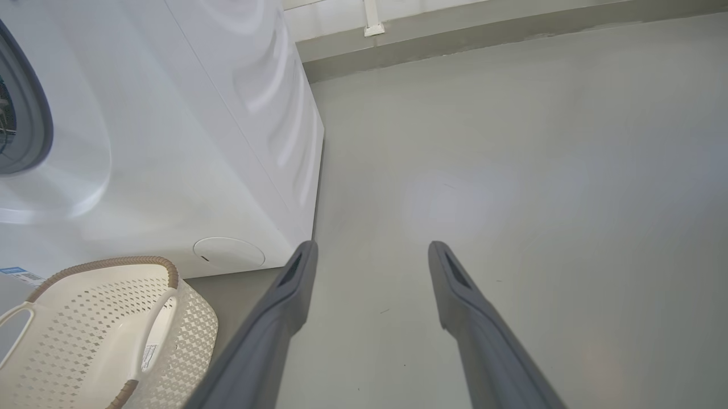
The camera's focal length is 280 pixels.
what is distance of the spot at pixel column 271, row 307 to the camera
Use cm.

Around 7.5 centimetres

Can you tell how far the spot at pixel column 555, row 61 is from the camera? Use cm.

Around 73.5 centimetres

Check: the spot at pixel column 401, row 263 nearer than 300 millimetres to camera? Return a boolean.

False

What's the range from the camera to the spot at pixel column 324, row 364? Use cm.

Around 36.1 centimetres

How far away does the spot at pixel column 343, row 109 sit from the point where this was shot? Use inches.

Around 31.5 inches

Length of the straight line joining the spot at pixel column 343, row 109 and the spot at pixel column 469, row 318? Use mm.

Around 789 millimetres

